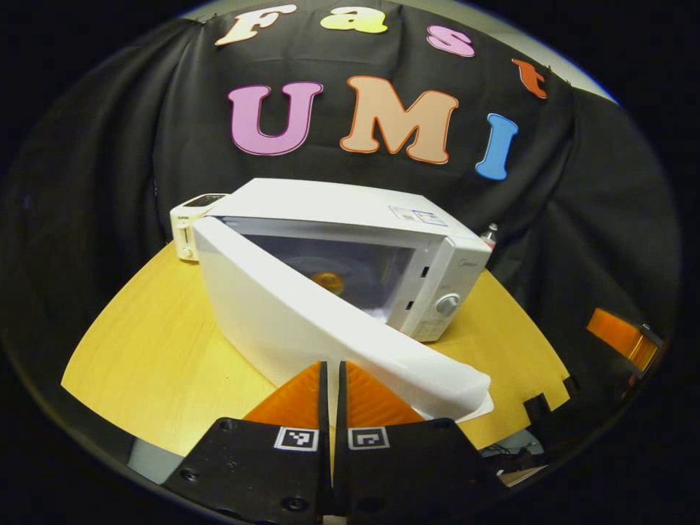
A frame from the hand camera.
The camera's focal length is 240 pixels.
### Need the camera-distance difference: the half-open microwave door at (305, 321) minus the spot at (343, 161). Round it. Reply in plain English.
Roughly -0.50 m.

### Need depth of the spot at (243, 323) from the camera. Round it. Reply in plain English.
Approximately 0.24 m.

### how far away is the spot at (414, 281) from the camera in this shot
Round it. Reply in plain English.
The camera is 0.35 m from the spot at (414, 281).

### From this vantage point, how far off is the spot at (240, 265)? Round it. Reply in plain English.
Roughly 0.19 m from the viewpoint.

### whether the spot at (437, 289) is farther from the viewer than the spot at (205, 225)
Yes

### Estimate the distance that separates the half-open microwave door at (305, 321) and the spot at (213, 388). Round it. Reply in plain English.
approx 0.26 m

